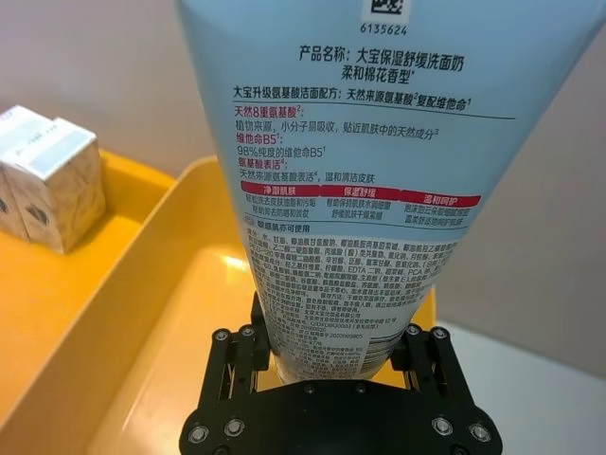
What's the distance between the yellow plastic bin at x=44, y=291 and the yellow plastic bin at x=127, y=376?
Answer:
108mm
